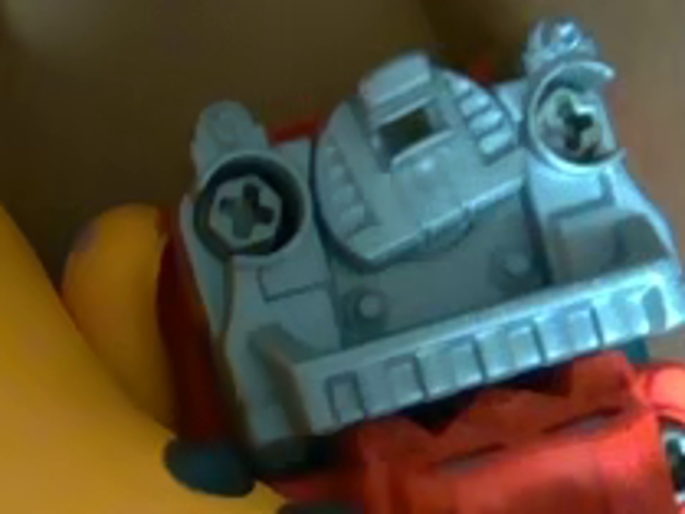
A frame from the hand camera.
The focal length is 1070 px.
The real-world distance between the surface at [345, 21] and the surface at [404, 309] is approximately 8.1 cm.
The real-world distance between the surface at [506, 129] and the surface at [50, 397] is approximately 5.8 cm.
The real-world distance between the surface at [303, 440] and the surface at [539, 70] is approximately 4.8 cm.
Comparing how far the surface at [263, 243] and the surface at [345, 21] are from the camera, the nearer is the surface at [263, 243].
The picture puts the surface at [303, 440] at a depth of 11.7 cm.
